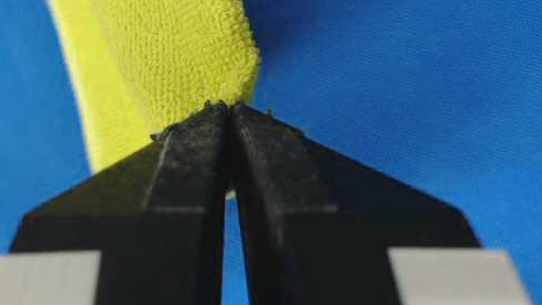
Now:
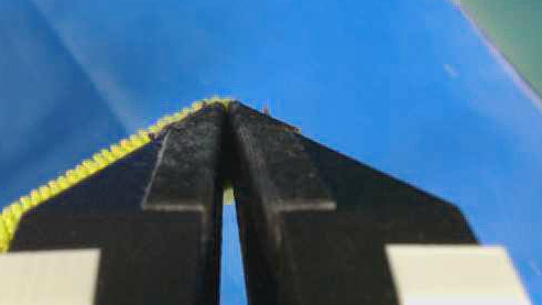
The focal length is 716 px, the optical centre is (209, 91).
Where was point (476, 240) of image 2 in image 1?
on the gripper
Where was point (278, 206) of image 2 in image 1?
on the gripper
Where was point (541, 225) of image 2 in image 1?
out of view
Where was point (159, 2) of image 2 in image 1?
out of view
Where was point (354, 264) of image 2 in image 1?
on the gripper
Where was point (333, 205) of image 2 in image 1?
on the gripper
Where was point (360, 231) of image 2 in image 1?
on the gripper
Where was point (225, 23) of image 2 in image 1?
out of view
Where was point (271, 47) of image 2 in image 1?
out of view
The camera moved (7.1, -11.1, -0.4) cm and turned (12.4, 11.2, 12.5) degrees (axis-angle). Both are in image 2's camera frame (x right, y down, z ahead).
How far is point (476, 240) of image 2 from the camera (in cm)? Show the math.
In image 1: it moves with the camera, so can't triangulate
Depth by eye: about 8.0 cm
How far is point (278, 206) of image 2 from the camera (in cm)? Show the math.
In image 1: it moves with the camera, so can't triangulate
Depth by eye: about 9.2 cm
